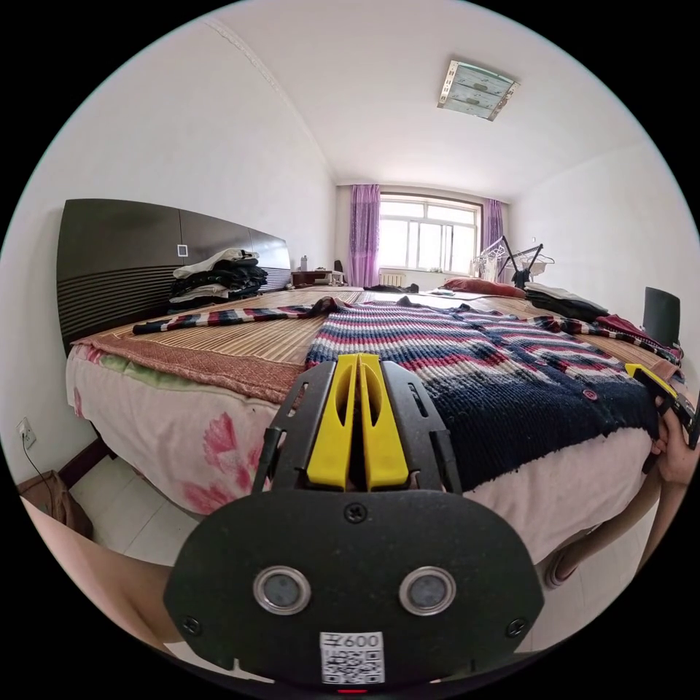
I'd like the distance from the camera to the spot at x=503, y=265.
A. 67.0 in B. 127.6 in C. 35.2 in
B
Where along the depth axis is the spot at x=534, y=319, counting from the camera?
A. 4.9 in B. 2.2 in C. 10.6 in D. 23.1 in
D
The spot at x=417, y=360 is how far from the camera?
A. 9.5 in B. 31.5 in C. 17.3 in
A
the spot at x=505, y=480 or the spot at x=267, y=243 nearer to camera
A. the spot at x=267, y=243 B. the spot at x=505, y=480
B
